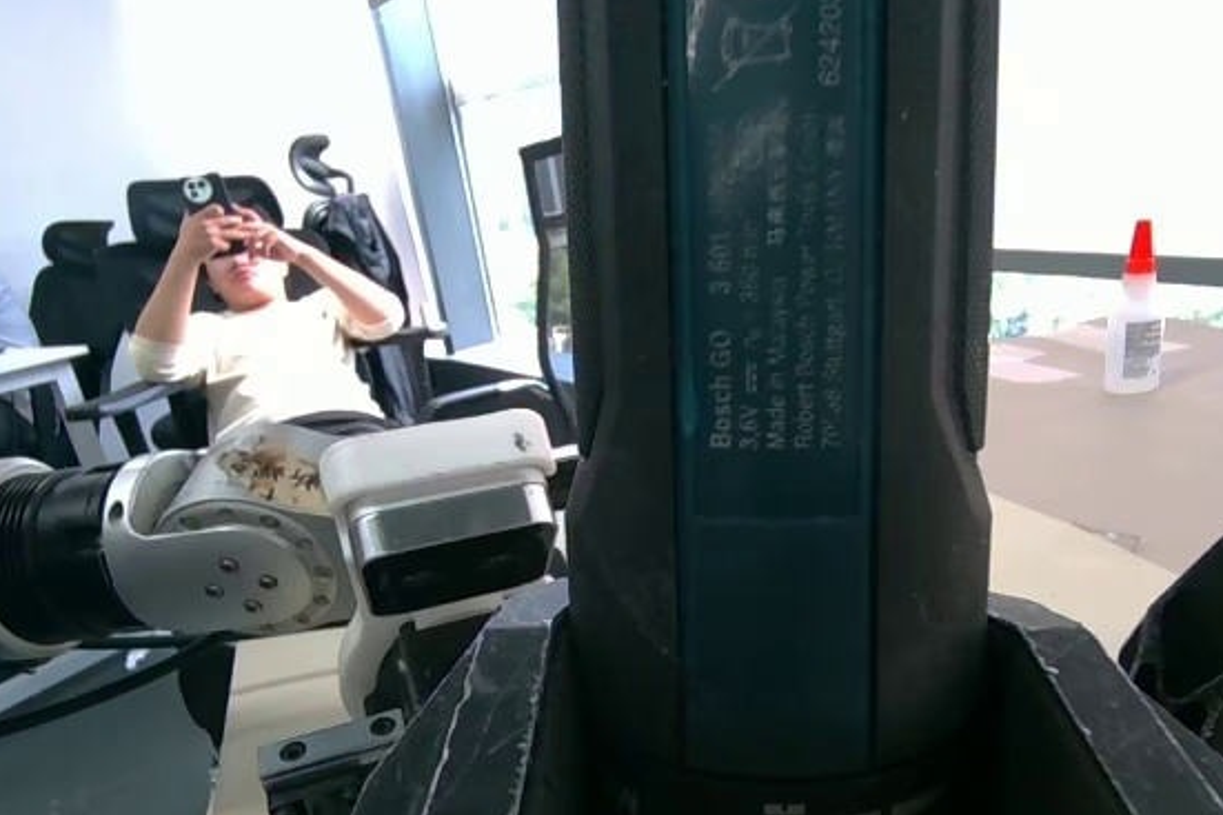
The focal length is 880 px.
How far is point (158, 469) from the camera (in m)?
0.27
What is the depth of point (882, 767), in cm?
7.0
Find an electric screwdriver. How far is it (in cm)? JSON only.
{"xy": [780, 143], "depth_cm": 6.1}
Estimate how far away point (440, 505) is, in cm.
17.2
